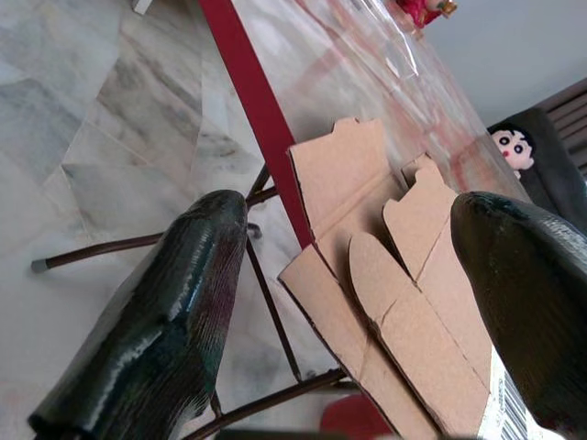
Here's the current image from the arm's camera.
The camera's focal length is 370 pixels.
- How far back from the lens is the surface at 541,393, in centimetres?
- roughly 6.6 cm
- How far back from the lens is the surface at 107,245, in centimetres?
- roughly 73.7 cm
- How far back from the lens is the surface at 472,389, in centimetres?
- roughly 13.6 cm
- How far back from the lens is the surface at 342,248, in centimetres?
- roughly 12.7 cm
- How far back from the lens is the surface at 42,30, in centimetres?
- roughly 95.8 cm
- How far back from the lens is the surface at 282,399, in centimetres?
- roughly 67.5 cm
